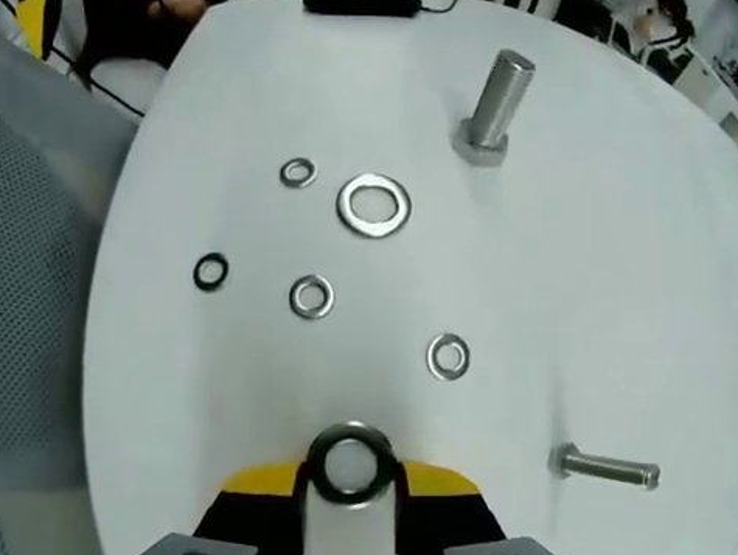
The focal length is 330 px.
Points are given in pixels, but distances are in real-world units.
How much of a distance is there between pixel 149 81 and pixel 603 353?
0.939 meters

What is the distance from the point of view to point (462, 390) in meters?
0.128

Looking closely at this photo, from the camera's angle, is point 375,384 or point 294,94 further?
point 294,94

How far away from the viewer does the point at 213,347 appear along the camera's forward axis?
12.8 cm

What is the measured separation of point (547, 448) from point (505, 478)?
25mm

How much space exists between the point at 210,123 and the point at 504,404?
8.82 inches

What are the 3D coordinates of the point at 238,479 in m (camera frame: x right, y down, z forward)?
(-0.037, 0.057, 0.077)

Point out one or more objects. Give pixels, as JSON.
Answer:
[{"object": "black ring", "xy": [208, 271]}, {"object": "small bolt", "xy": [606, 468]}]

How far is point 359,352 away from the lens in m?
0.131

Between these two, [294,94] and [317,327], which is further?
[294,94]

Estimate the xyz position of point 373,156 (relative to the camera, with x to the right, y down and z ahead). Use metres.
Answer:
(0.003, -0.065, 0.168)

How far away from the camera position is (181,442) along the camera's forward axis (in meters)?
0.111

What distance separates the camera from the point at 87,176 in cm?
15.4

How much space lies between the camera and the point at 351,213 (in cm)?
15.3

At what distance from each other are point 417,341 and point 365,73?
18.0 cm

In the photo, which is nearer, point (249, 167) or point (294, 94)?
point (249, 167)

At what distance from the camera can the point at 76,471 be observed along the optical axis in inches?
4.04

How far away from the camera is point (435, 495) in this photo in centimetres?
7.7
